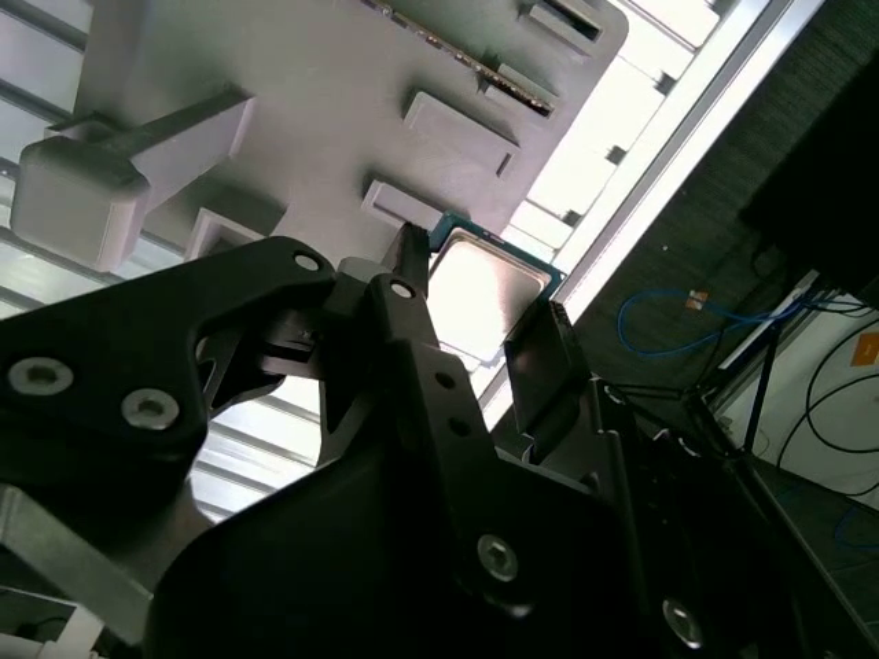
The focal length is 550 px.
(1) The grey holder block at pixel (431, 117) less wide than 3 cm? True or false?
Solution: True
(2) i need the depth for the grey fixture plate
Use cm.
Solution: 25.7 cm
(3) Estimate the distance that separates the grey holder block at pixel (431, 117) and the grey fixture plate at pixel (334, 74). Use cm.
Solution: 5.0 cm
